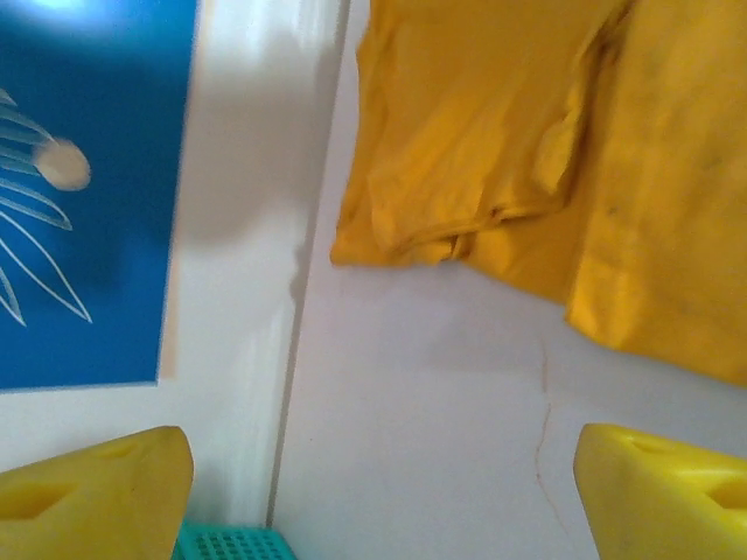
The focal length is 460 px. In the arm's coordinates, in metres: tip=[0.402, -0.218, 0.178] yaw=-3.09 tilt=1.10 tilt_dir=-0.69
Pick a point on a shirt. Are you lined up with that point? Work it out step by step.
Shirt: pixel (525, 152)
Going straight down, the gripper lands at: (707, 408)
Offset right in the picture ≈ -0.057 m
Offset up in the picture ≈ 0.126 m
Picture right, in the arm's axes = (cos(yaw), sin(yaw)) = (cos(-3.09), sin(-3.09)) = (-0.999, -0.052)
Picture up, in the arm's axes = (-sin(yaw), cos(yaw)) = (0.052, -0.999)
Move = offset right * picture right + offset up * picture up = -0.057 * (-0.999, -0.052) + 0.126 * (0.052, -0.999) = (0.063, -0.123) m
Target = tip + move = (0.402, -0.218) + (0.063, -0.123) = (0.465, -0.341) m
Distance to move = sqrt(0.063^2 + (-0.123)^2) = 0.138 m
Lined up (within 0.02 m)? 0.138 >= 0.02, so no
